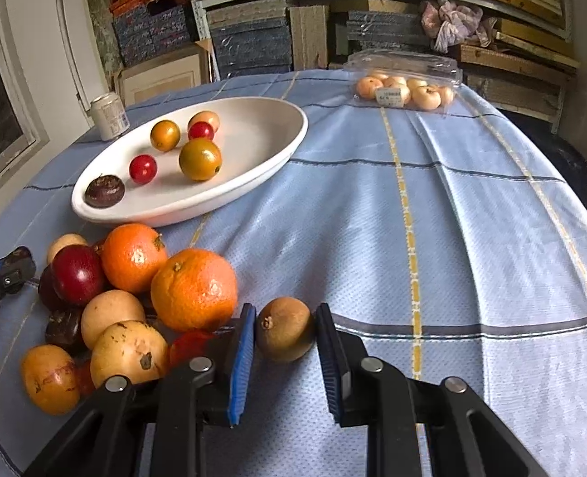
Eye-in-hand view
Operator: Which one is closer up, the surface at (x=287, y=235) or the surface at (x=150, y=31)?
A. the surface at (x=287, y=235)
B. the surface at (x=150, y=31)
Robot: A.
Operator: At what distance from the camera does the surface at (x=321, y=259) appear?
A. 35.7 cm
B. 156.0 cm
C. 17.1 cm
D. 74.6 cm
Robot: C.
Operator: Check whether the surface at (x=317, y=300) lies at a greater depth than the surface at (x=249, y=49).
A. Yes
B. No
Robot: B.
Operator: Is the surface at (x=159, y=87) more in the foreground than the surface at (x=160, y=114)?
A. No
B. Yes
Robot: A.
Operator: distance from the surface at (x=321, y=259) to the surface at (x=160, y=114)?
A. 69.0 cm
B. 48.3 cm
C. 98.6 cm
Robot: B.
